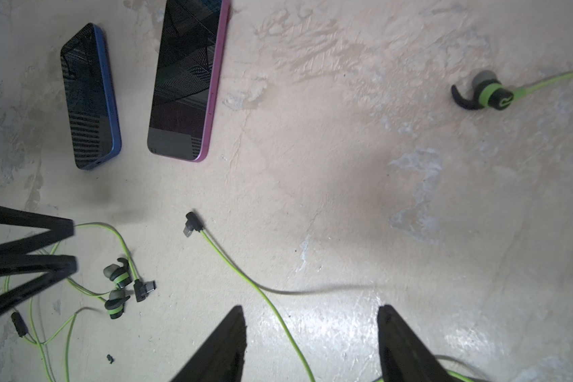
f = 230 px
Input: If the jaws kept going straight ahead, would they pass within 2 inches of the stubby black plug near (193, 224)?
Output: no
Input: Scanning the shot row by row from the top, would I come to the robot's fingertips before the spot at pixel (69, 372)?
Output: Yes.
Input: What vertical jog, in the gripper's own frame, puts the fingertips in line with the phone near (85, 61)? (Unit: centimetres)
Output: The up/down offset of the phone near (85, 61) from the tool axis, in the gripper's own frame, is 9.7 centimetres up.
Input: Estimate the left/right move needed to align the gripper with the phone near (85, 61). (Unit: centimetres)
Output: It's 27.0 centimetres left.
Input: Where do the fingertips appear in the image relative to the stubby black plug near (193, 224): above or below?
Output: The fingertips appear below the stubby black plug near (193, 224) in the image.
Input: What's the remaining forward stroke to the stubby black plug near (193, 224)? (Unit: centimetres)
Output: Approximately 11.1 centimetres.
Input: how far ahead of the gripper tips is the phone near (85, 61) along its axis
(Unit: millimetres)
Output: It's 238 millimetres.
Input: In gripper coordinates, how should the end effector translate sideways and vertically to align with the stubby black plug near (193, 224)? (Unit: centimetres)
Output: The gripper should go 11.0 centimetres left and 3.0 centimetres down.
